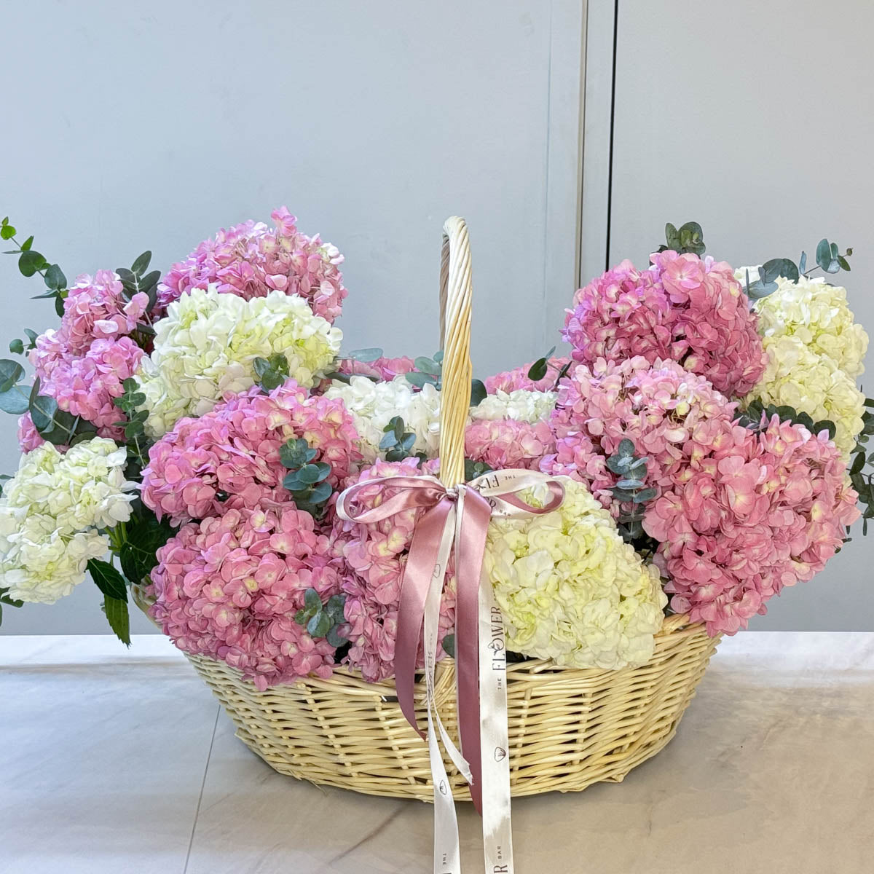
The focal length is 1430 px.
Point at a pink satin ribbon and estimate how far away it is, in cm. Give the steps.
Position in the image: (467, 575)
Opposite edges: (449, 489), (478, 808)
Apparent size = √((478 - 449)² + (808 - 489)²) = 320 px
True size ≈ 26.9 cm
Distance = focal length × true size / apparent size = 1430 × 26.9 / 320 = 120.2 cm
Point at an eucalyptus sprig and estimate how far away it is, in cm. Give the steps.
Position in the image: (796, 270)
Opposite edges: (746, 287), (851, 249)
Apparent size = √((851 - 746)² + (287 - 249)²) = 112 px
True size ≈ 11.4 cm
Distance = focal length × true size / apparent size = 1430 × 11.4 / 112 = 145.6 cm
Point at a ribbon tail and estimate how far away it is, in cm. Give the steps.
Position in the image: (471, 633)
Opposite edges: (468, 489), (476, 808)
Apparent size = √((476 - 468)² + (808 - 489)²) = 319 px
True size ≈ 26.8 cm
Distance = focal length × true size / apparent size = 1430 × 26.8 / 319 = 120.1 cm
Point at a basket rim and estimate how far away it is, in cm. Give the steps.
Position in the image: (446, 663)
Opposite edges: (162, 633), (703, 628)
Apparent size = √((703 - 162)² + (633 - 628)²) = 541 px
True size ≈ 47.4 cm
Distance = focal length × true size / apparent size = 1430 × 47.4 / 541 = 125.3 cm
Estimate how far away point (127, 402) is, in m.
1.33
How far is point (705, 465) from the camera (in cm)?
123.6
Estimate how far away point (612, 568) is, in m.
1.20
